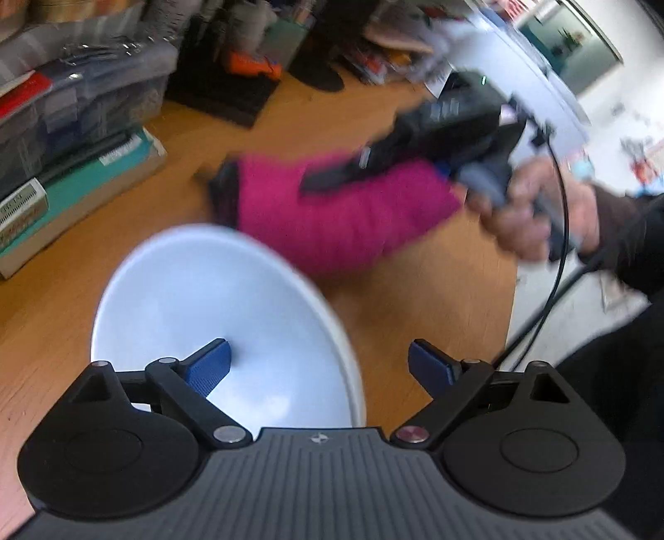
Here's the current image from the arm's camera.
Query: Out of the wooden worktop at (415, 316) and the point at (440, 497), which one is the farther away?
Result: The wooden worktop at (415, 316), it's more distant.
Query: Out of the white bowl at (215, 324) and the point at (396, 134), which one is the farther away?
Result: The point at (396, 134), it's more distant.
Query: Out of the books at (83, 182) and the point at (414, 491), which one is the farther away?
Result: The books at (83, 182), it's more distant.
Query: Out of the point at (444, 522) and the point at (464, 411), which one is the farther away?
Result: The point at (464, 411), it's more distant.
